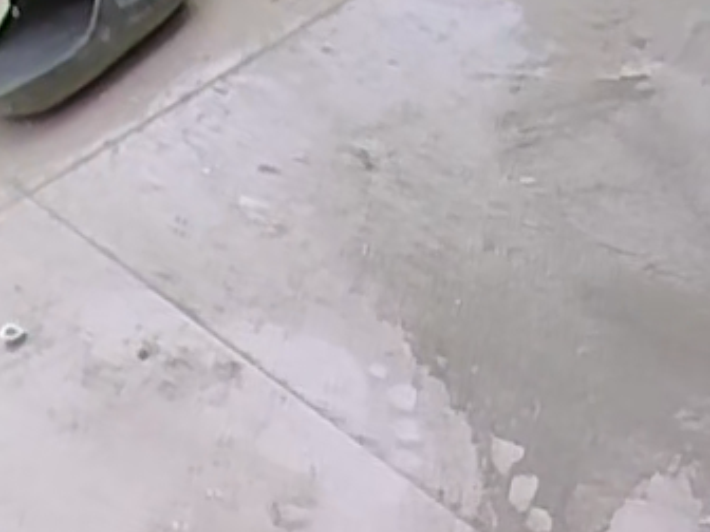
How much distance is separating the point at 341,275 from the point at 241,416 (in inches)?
4.87

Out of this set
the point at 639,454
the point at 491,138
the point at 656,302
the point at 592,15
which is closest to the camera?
the point at 639,454

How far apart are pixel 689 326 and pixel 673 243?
2.73 inches

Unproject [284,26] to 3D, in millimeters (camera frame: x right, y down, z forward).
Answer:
(-56, -193, 955)

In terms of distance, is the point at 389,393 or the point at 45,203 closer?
the point at 389,393

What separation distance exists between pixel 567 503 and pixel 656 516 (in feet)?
0.150

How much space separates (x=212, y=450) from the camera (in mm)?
664

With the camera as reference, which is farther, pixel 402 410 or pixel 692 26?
pixel 692 26

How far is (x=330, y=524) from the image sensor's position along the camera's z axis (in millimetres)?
619

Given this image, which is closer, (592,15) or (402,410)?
(402,410)

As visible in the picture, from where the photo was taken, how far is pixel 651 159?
2.578 feet

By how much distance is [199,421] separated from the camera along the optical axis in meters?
0.681

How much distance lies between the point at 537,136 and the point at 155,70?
320 millimetres

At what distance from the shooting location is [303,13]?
3.173ft

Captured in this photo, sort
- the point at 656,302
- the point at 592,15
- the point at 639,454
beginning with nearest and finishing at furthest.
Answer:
the point at 639,454 < the point at 656,302 < the point at 592,15

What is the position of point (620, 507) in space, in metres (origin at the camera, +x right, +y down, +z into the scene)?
(0.136, 0.125, 0.599)

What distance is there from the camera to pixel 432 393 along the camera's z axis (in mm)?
670

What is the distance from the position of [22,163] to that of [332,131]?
0.733 ft

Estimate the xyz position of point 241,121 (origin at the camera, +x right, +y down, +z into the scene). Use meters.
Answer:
(-0.083, -0.107, 0.879)

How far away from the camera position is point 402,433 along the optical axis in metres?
0.653

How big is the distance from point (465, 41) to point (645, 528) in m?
0.447

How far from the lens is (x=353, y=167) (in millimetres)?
827

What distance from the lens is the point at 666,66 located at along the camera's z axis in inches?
33.83
